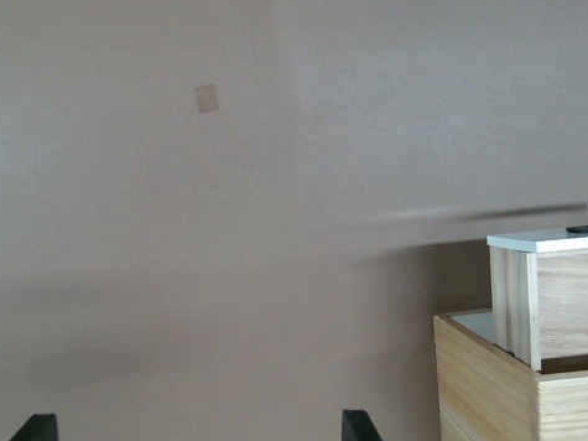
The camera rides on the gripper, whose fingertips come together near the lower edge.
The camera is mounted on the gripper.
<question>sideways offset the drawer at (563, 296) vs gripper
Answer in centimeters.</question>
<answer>right by 31.8</answer>
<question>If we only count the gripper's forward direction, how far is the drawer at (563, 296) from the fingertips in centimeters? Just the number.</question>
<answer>27.8</answer>
